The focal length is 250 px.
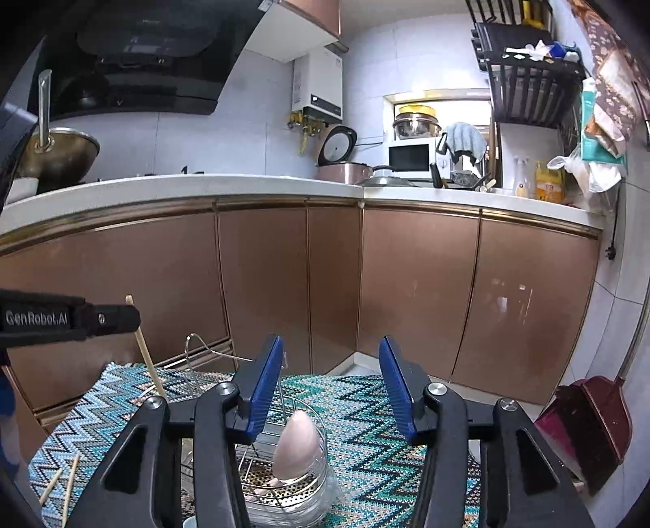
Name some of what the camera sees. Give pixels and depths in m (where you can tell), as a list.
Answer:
- wooden chopstick (148, 361): 0.150 m
- wire utensil holder (321, 443)
- zigzag-patterned mat (385, 427): 0.270 m
- red dustpan (589, 430)
- pale pink spoon (295, 443): 0.118 m
- white counter (183, 187): 0.403 m

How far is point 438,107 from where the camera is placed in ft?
3.83

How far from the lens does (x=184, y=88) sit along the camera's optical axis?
647 mm

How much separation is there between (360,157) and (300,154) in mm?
386

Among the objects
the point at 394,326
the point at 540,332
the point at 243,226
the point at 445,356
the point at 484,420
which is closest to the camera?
the point at 484,420

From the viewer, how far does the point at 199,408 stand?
0.210 feet

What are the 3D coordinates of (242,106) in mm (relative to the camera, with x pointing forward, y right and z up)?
(981, -441, 848)

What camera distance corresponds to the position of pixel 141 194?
1.106ft

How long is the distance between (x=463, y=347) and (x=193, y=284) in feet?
2.85

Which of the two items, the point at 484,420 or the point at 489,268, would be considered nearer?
the point at 484,420

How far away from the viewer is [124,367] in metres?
0.33

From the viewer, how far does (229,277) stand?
54.4 centimetres

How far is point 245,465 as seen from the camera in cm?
20.0

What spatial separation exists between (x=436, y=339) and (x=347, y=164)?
38.12 inches

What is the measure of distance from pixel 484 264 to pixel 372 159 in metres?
1.03

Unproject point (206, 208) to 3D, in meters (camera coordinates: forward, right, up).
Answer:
(0.464, -0.258, 0.143)

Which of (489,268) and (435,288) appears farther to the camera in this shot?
(435,288)

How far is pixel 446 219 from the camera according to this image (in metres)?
0.75
